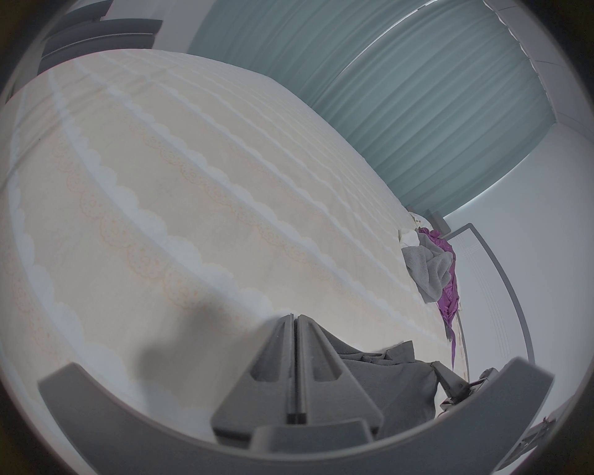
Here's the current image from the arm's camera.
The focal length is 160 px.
Prompt: What's the depth of pixel x=352, y=144 in this frame? I need it in m.
Response: 1.257

Prompt: Say which is nearer to the lens: pixel x=237, y=201 or pixel x=389, y=312.
Response: pixel x=237, y=201

Prompt: I'd like the distance from the camera to pixel x=197, y=360. I need it in m.
Response: 0.063

